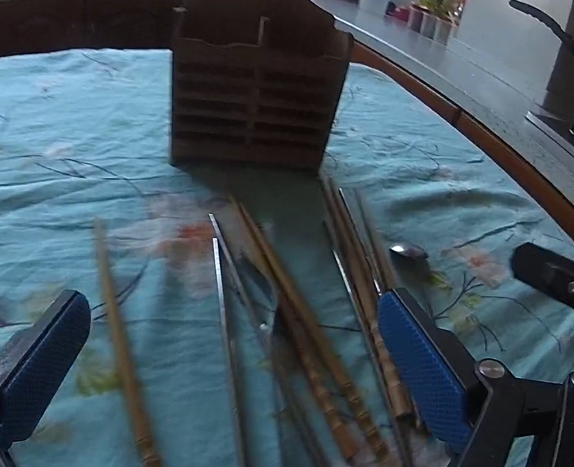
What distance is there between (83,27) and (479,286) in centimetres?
132.8

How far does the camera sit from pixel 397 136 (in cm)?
46.4

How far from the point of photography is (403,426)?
0.184m

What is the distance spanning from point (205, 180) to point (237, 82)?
8.9cm

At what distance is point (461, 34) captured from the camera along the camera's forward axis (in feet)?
2.830

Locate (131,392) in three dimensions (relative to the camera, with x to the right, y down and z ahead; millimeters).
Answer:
(-75, 84, 166)

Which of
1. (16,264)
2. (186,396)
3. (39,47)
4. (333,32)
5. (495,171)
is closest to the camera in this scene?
(186,396)

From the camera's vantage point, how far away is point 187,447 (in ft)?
0.508

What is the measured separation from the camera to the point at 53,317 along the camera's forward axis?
0.084m

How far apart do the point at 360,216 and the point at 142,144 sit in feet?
0.710

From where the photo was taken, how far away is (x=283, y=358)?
0.206 m

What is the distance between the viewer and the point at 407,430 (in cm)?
18.3

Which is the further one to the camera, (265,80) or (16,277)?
(265,80)

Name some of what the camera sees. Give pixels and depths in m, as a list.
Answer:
- teal flowered cloth (9, 177): 0.253 m
- brown wooden utensil holder (261, 74): 0.278 m
- single wooden chopstick (135, 389): 0.169 m

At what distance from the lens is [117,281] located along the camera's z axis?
214 mm

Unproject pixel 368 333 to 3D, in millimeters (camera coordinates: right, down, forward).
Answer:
(53, 64, 229)

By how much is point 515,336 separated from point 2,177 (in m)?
0.449

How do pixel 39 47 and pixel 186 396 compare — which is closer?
pixel 186 396
